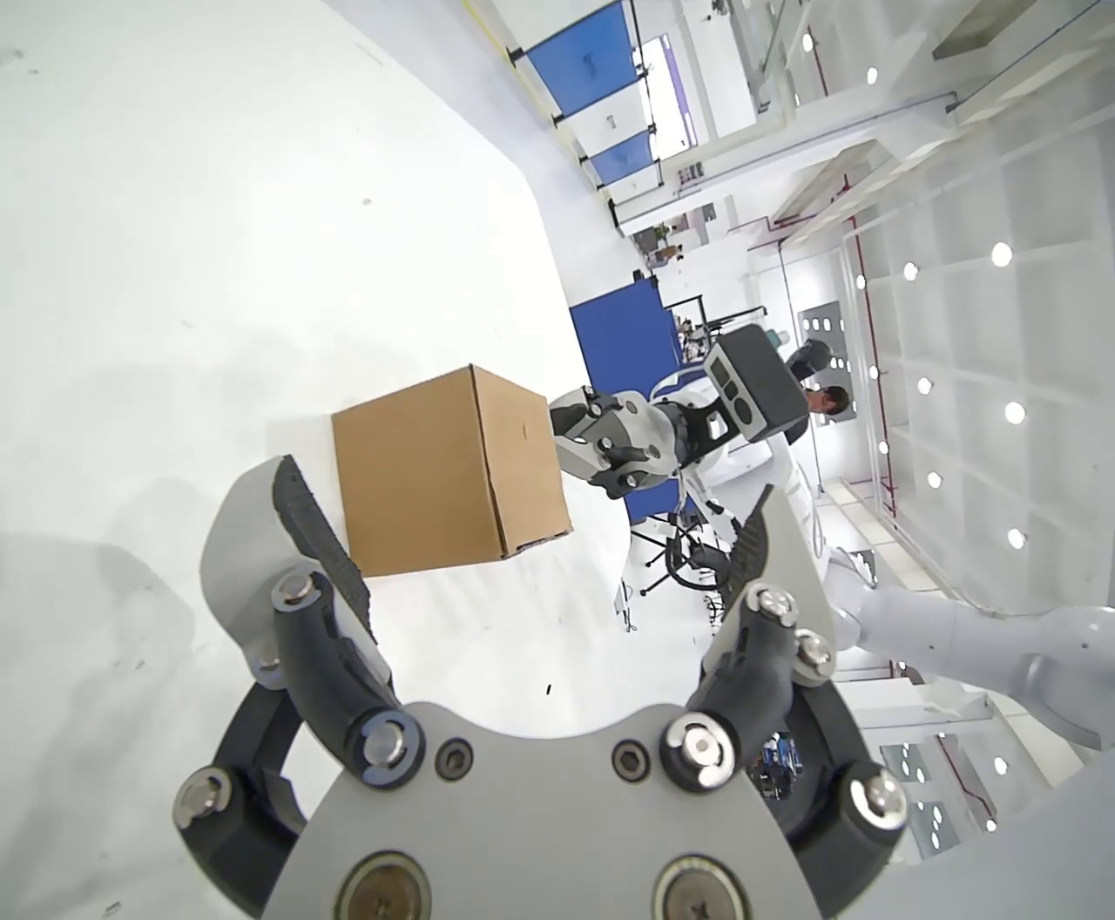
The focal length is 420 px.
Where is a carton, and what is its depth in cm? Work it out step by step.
Location: (449, 471)
Edges: (428, 380), (465, 564)
Size in the image = √((465 − 428)² + (564 − 380)²) = 188 px
True size ≈ 8.1 cm
Depth = focal length × true size ÷ size in the image = 420 × 8.1 ÷ 188 = 18.1 cm
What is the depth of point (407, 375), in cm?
26.1
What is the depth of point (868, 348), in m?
6.05
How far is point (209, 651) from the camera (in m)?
0.13
